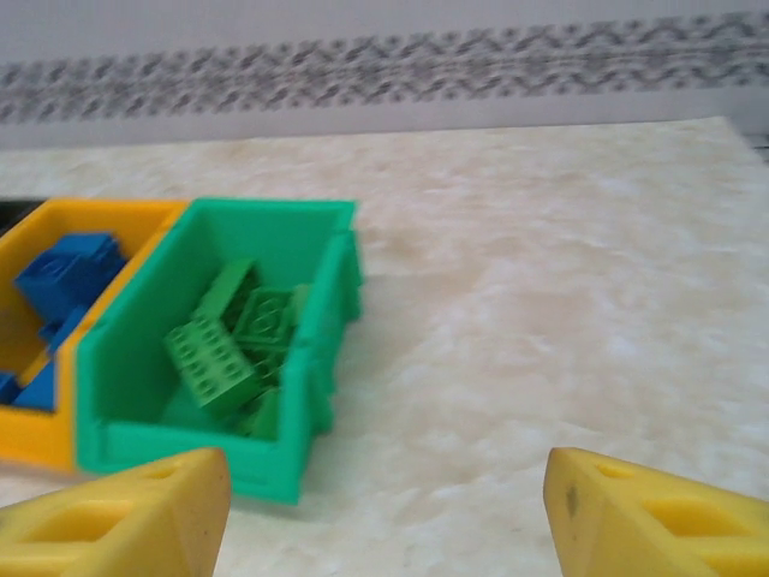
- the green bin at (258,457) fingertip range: 15.2 cm.
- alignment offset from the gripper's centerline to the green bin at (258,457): 6.1 cm left; 9.7 cm down.
